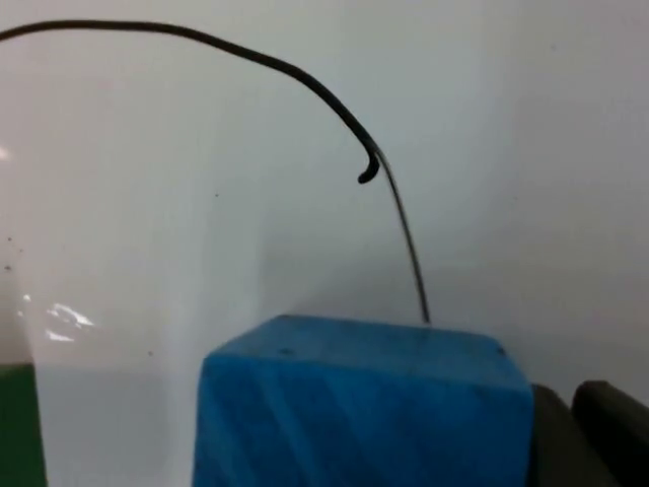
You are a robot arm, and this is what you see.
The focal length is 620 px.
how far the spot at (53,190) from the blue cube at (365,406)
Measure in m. About 0.110m apart.
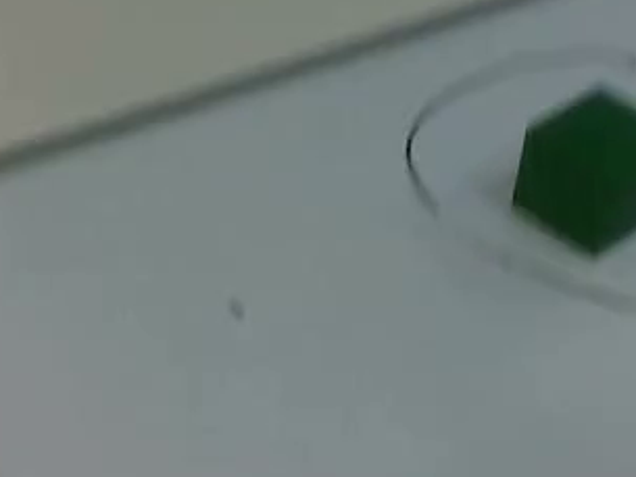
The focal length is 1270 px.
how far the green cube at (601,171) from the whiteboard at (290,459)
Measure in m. About 0.180m apart.
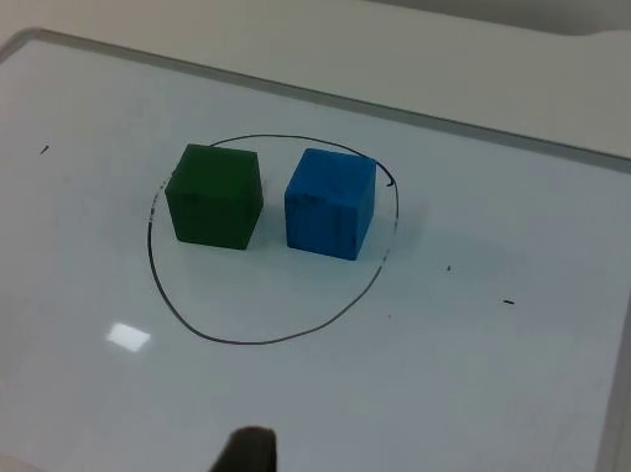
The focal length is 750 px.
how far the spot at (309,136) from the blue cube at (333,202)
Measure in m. About 0.145m apart.
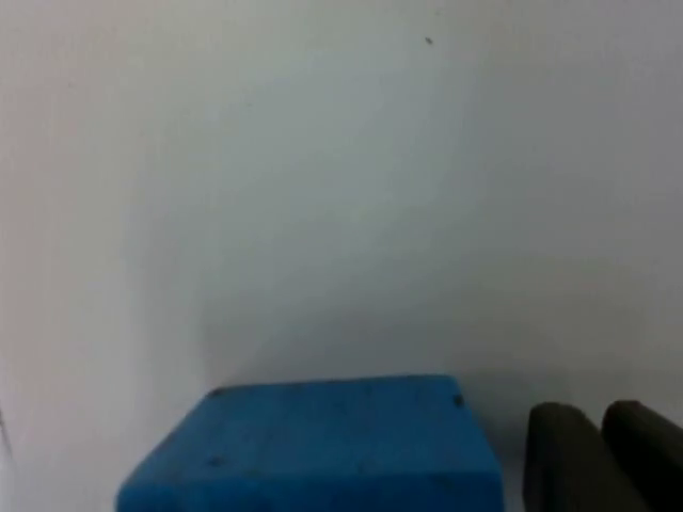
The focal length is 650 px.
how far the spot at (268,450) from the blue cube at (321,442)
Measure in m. About 0.008m apart.
